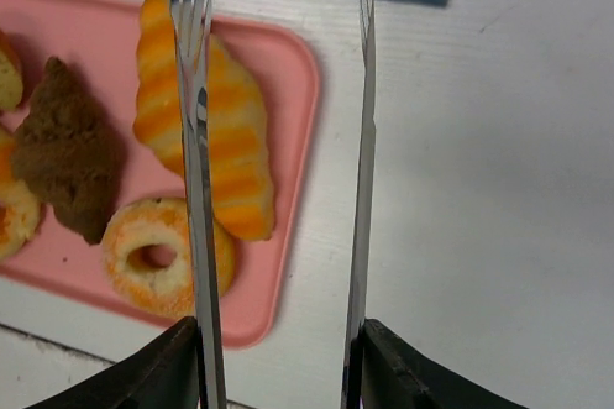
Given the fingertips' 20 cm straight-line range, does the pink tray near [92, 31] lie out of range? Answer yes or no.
yes
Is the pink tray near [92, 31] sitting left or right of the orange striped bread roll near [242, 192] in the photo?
left
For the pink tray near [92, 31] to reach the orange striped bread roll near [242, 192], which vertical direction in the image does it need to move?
down
